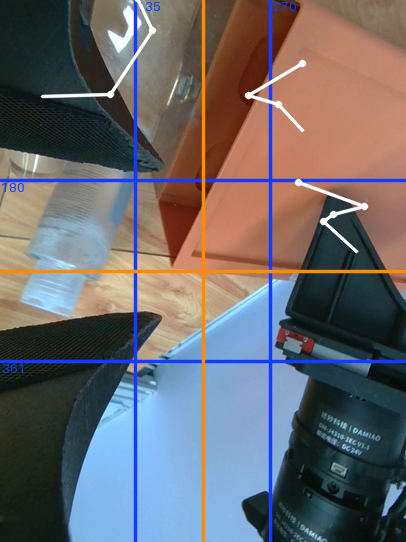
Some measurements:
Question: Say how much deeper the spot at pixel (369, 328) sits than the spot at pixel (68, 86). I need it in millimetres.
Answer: 140 millimetres

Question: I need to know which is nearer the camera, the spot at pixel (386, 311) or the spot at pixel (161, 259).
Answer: the spot at pixel (386, 311)

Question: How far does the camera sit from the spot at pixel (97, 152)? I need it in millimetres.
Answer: 112 millimetres

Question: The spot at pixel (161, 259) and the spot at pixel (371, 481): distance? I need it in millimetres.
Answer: 317 millimetres

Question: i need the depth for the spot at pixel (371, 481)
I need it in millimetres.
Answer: 191 millimetres

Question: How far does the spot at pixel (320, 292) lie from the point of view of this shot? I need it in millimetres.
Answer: 216 millimetres

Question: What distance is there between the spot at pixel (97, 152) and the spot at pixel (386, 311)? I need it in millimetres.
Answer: 173 millimetres

